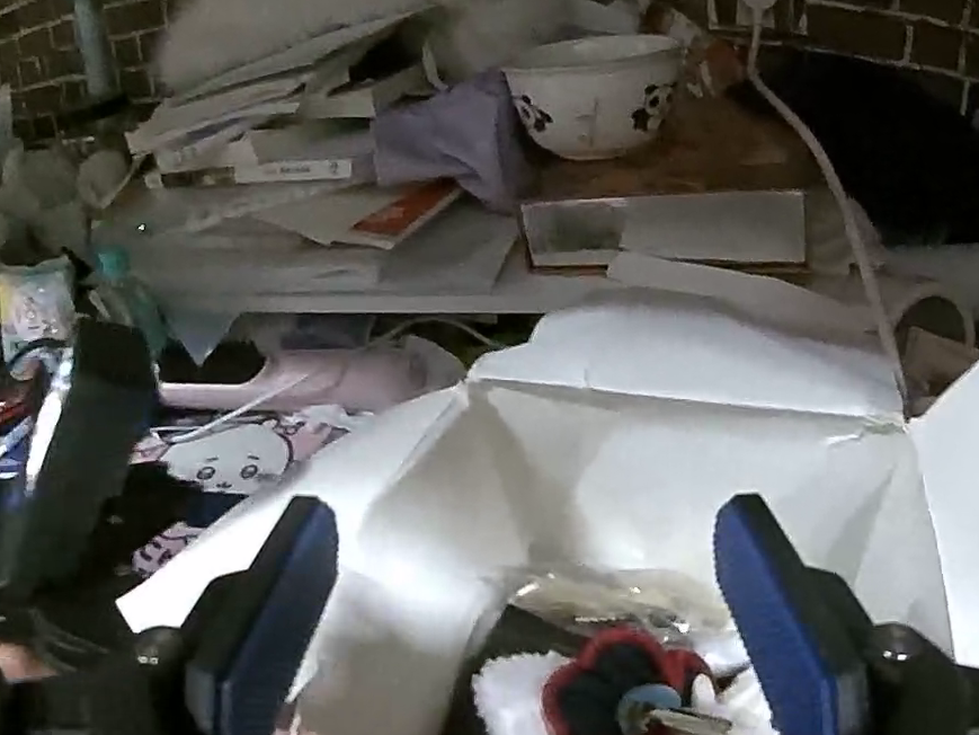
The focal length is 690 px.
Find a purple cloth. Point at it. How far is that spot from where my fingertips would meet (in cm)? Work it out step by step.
Where the fingertips would meet: at (534, 514), depth ~ 12.9 cm
Purple cloth: at (456, 136), depth ~ 43.2 cm
Ahead = object depth - fingertip depth = 43.2 - 12.9 = 30.3 cm
Right of the fingertips ~ -4.7 cm
Down from the fingertips ~ -15.7 cm
Distance = sqrt(ahead**2 + right**2 + down**2) = sqrt(30.3**2 + (-4.7)**2 + (-15.7)**2) = 34.4 cm
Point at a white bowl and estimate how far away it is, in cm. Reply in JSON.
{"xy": [594, 96], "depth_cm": 36.9}
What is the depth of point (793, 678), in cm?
7.7
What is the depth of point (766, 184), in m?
0.337
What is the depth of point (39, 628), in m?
0.162
